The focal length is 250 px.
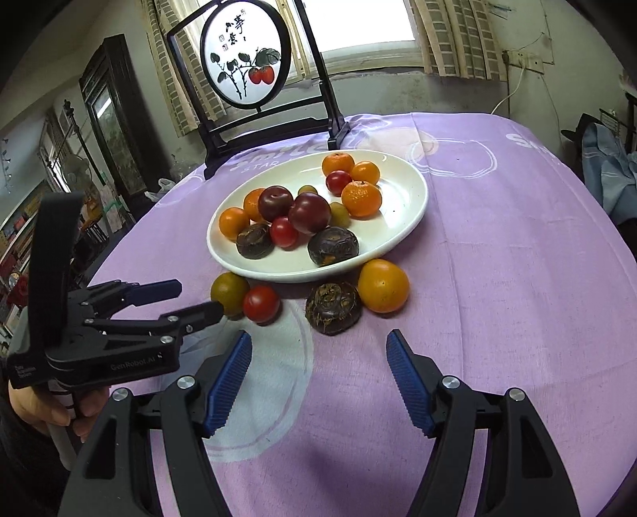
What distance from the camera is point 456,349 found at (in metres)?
0.14

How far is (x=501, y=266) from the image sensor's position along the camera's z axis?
0.17m

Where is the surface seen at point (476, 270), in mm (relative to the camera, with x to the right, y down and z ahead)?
(131, 0, 175)

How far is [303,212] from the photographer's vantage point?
8.31 inches

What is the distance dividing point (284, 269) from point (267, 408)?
0.412 ft

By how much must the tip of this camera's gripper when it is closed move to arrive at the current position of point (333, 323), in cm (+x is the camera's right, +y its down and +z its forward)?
(0.8, 0.0, 3.7)

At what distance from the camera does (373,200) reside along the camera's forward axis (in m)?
0.24

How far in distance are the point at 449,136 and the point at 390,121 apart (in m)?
0.16

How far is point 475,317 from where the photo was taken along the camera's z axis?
15.0cm

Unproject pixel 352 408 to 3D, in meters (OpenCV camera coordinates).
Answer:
(0.020, 0.086, 0.135)

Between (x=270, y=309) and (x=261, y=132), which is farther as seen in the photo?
(x=261, y=132)

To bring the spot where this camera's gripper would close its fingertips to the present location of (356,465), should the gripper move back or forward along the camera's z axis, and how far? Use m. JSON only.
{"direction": "back", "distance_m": 0.021}

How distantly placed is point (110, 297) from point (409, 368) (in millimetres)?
216

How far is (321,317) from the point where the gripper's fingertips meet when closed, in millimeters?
40

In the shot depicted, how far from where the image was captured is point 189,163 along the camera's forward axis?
4.495ft

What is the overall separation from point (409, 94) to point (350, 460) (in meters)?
1.17

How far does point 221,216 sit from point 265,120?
1.10m

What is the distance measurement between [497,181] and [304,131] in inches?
16.04

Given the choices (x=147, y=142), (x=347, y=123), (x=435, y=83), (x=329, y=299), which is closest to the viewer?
(x=329, y=299)

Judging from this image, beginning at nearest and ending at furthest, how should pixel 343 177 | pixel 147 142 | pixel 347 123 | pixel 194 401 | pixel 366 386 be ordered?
pixel 194 401
pixel 366 386
pixel 343 177
pixel 347 123
pixel 147 142

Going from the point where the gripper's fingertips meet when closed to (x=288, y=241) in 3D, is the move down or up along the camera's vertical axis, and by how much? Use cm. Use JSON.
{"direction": "up", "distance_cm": 6.4}

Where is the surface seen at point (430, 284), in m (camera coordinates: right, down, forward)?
(0.088, 0.011, 0.182)

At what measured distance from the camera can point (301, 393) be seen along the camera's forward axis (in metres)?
0.15

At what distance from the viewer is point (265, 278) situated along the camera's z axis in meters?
0.19

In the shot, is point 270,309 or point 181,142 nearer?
point 270,309

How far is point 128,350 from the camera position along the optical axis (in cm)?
9.3

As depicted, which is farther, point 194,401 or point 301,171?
point 301,171
